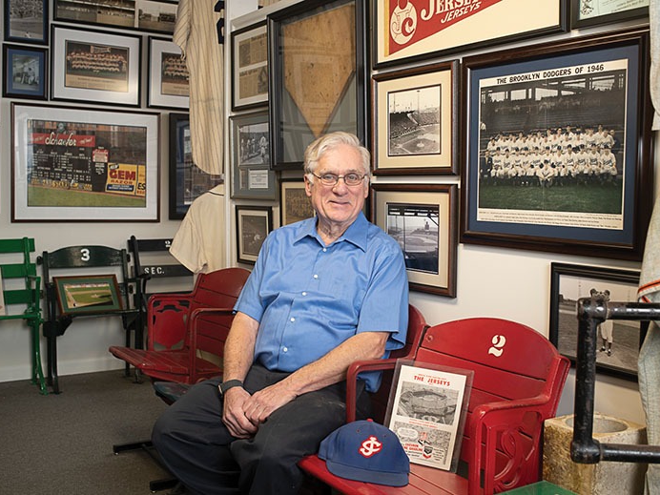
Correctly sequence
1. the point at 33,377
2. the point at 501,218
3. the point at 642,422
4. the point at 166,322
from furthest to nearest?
the point at 33,377 > the point at 166,322 > the point at 501,218 > the point at 642,422

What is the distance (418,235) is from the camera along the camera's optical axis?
2678mm

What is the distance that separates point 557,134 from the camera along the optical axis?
83.6 inches

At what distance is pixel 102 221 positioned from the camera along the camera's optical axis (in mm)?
5404

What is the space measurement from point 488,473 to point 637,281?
2.07ft

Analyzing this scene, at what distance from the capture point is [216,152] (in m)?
4.08

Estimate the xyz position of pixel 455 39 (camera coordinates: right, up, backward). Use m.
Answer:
(0.42, 0.69, -2.46)

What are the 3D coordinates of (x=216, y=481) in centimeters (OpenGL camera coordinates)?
(-38, -79, -251)

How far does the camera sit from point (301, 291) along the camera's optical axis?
263 centimetres

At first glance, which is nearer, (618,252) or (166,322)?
(618,252)

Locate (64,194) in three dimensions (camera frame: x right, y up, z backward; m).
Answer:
(-1.88, 0.38, -5.27)

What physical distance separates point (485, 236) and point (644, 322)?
0.67 metres

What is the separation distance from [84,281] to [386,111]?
10.3ft

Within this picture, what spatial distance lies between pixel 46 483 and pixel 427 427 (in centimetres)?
200

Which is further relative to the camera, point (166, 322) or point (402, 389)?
point (166, 322)

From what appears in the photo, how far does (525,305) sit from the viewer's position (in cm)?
228

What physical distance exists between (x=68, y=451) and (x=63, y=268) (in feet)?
5.97

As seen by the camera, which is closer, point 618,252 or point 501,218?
point 618,252

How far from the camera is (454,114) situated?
8.12ft

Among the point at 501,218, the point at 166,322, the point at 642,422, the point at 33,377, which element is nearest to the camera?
the point at 642,422

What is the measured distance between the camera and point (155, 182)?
556 cm

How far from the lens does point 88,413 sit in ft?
14.5

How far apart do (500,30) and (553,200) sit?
0.56m
